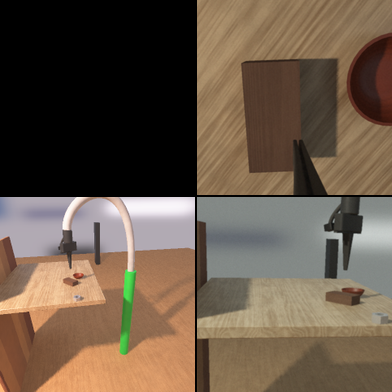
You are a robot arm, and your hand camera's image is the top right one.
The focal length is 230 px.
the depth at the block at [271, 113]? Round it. ~20 cm
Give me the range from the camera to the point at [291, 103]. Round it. ~20 cm
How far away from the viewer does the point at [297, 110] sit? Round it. ~20 cm
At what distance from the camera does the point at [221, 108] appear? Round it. ~23 cm
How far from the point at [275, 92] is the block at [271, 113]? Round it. ~2 cm
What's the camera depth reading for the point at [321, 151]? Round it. ~25 cm
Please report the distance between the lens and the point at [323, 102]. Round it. ~23 cm
